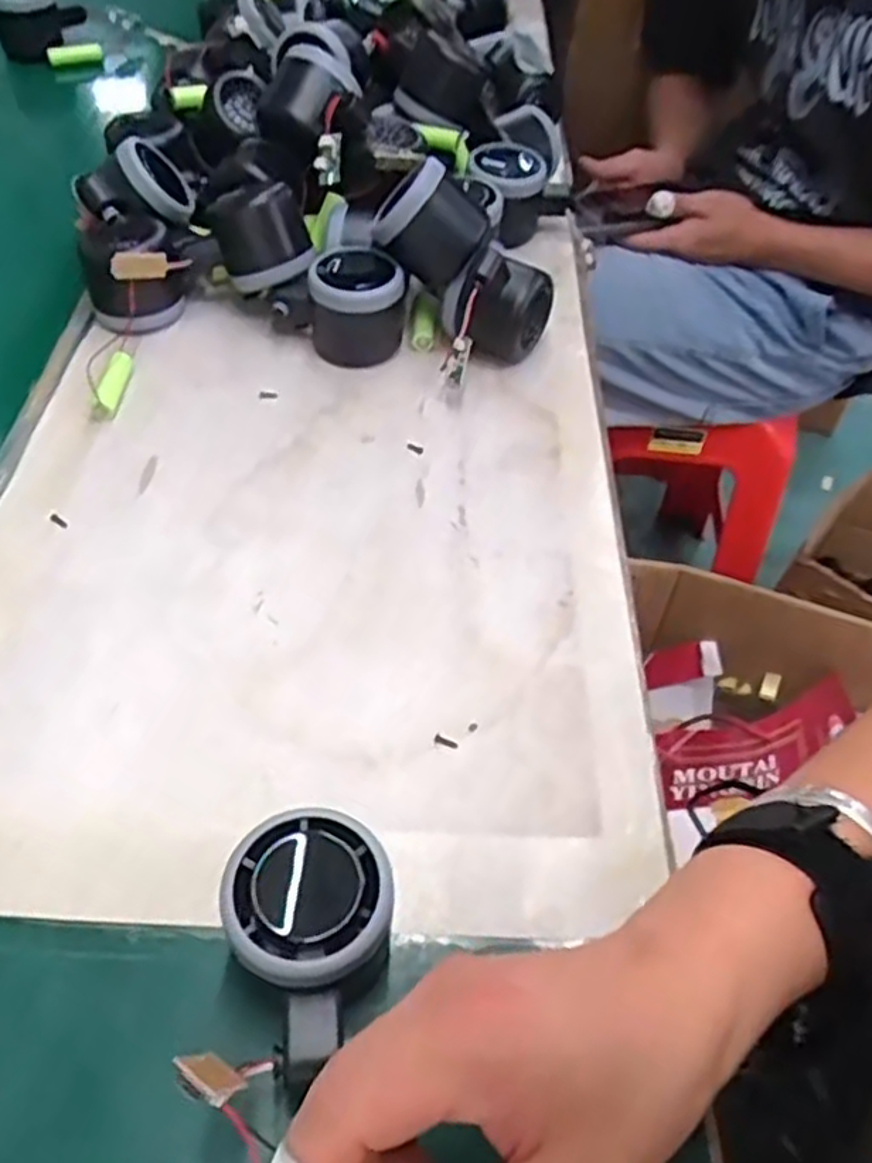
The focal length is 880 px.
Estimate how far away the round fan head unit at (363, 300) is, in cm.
55.6
